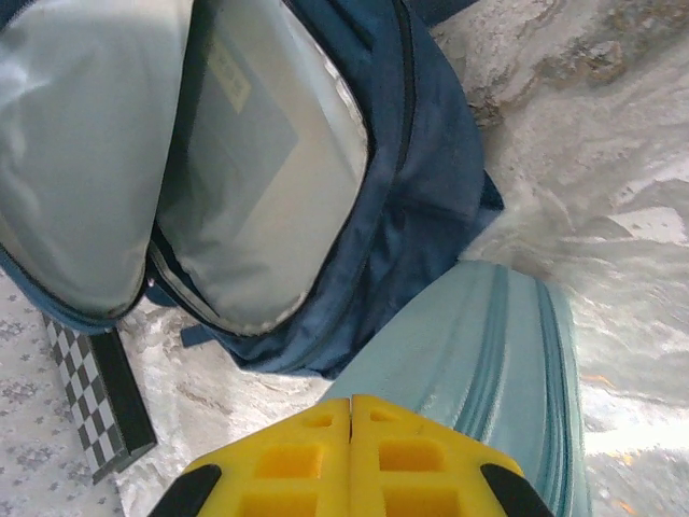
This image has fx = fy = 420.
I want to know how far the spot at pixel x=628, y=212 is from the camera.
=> 242 millimeters.
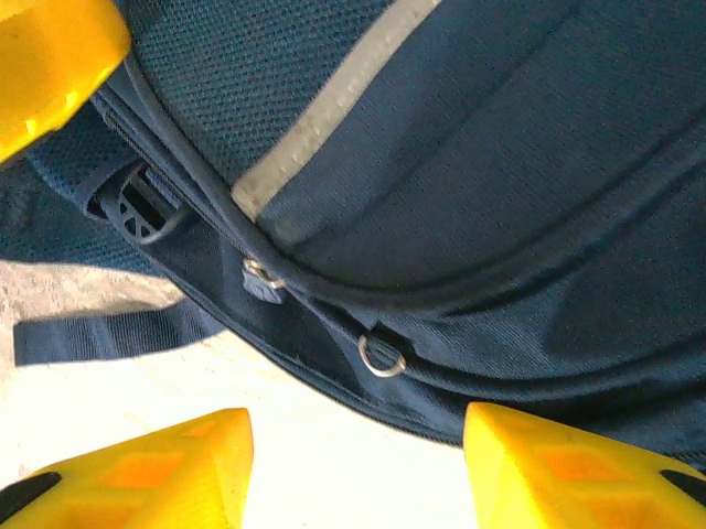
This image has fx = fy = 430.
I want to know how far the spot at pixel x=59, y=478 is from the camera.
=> 64 millimeters.
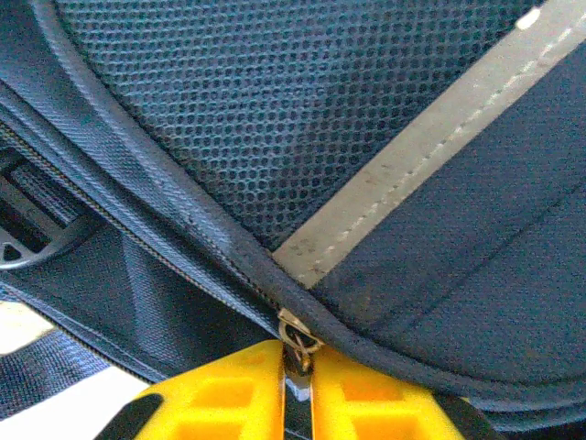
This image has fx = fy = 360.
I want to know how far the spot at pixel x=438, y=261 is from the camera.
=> 76 millimeters.
